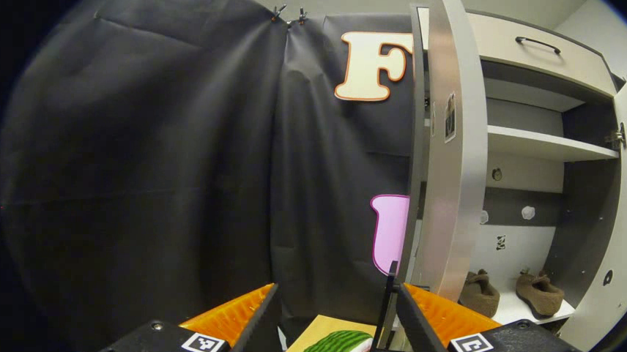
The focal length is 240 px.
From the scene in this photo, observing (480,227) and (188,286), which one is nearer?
(188,286)

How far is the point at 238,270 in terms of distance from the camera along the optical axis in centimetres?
58.2

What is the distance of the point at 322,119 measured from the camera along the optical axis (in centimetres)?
70.9

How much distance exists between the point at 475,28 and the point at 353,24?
0.521 meters

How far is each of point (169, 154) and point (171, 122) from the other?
7.7 cm

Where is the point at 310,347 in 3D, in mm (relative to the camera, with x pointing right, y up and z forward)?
(-27, -509, 461)

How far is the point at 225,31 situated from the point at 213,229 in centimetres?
59.7

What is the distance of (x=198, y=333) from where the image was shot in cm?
7.0

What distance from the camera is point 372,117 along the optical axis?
2.168 feet

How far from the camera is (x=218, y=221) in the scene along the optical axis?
1.769 feet

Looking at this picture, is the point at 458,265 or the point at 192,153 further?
the point at 192,153

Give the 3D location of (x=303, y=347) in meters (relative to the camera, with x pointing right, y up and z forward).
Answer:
(-0.050, -0.571, 0.517)

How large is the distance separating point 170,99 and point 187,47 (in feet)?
0.508

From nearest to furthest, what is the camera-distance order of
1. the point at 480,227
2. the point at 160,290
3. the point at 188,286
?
the point at 160,290
the point at 188,286
the point at 480,227

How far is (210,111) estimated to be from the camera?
51.0 cm

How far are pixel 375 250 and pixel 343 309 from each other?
314 millimetres

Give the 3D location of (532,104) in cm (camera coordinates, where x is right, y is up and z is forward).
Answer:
(61.4, 24.9, 41.9)

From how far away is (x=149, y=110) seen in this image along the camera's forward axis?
0.367 m

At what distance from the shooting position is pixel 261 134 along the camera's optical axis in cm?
68.5

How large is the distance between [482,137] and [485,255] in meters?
0.643

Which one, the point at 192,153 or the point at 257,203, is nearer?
the point at 192,153

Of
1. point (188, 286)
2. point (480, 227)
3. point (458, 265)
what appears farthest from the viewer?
point (480, 227)

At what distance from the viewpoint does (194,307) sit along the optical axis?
0.423 meters
